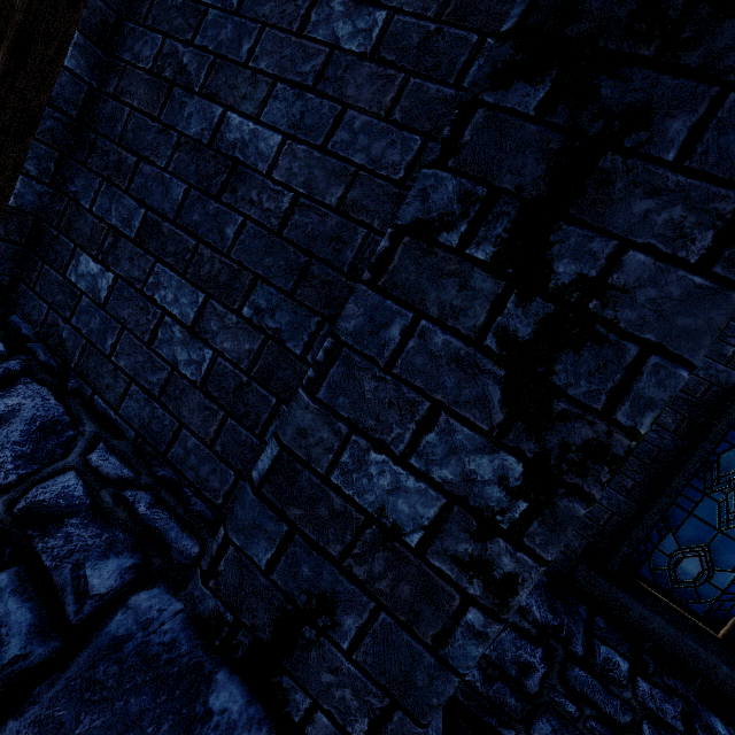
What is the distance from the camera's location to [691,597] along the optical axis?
362cm

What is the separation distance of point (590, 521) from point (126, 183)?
182 inches

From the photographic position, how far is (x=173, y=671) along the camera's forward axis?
115 centimetres

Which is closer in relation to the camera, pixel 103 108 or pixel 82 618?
pixel 82 618

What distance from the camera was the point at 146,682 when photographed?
1.12 metres

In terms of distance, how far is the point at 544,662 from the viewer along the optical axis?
11.0 ft

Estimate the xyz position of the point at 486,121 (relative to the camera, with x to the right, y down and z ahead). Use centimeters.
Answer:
(31, -65, 97)

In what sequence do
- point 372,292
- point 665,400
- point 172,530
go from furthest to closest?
point 172,530 → point 372,292 → point 665,400

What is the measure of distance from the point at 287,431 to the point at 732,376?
165 inches

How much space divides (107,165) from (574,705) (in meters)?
5.22

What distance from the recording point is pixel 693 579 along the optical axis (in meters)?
3.62

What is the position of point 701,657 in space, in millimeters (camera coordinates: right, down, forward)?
(2913, 2532, 3209)

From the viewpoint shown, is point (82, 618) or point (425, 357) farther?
point (82, 618)

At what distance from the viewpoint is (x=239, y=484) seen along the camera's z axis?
5.06 feet

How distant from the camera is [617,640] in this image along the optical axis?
3510 mm

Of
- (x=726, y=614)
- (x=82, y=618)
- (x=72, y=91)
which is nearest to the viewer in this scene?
(x=82, y=618)

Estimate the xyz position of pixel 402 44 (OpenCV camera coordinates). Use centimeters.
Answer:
(13, -120, 137)

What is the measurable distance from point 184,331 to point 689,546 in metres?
4.88

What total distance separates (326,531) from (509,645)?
11.2 feet

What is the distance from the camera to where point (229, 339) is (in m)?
1.59

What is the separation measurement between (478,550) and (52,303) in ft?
7.89

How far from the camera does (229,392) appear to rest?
1.58m

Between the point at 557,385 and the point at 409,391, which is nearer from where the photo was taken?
the point at 557,385
